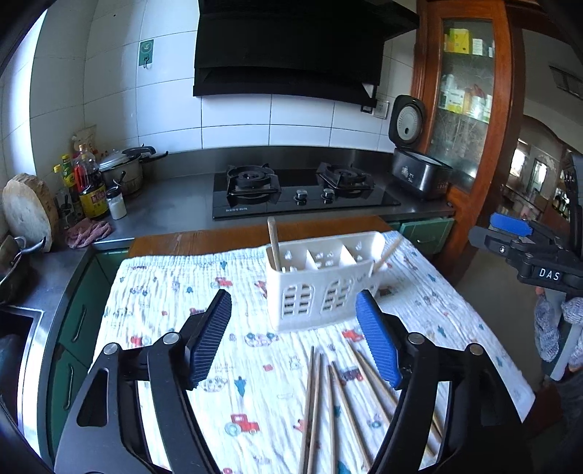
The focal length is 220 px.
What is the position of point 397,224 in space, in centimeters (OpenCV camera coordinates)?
(41.7, -4.6, 84.3)

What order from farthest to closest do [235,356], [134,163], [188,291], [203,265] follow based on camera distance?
[134,163]
[203,265]
[188,291]
[235,356]

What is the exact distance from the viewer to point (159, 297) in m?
0.382

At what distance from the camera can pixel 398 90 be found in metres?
1.033

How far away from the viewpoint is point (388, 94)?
103.7cm

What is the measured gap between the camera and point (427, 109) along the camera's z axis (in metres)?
1.000

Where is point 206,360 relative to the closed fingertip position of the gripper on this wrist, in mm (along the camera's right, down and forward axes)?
(-36, 17, -53)

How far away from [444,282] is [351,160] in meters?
0.909

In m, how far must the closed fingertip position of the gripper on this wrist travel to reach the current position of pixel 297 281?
0.160

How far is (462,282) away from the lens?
49.52 inches

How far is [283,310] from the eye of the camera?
1.059 feet

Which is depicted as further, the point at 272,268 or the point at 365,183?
the point at 365,183

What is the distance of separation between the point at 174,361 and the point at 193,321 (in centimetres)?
2.4

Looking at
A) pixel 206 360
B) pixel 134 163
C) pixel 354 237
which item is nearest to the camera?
pixel 206 360

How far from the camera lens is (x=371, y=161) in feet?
4.053

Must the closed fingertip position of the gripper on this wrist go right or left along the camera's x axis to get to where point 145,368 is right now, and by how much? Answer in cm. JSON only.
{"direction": "left", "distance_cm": 5.7}

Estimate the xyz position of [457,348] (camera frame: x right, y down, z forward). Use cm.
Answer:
(31.7, 21.9, 30.9)

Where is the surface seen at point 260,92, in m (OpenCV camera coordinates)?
(-0.148, -0.628, 0.836)

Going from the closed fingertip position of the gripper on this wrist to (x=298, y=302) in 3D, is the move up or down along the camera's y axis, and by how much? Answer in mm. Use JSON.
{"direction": "down", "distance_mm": 62}

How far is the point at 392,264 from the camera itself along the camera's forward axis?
1.715ft

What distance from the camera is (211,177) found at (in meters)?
0.953

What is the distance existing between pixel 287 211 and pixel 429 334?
56.1 centimetres

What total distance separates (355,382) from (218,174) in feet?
3.199

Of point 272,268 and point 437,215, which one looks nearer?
point 272,268

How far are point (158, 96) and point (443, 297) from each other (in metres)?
1.283

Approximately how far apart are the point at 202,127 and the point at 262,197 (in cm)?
48.8

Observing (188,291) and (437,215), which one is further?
(437,215)
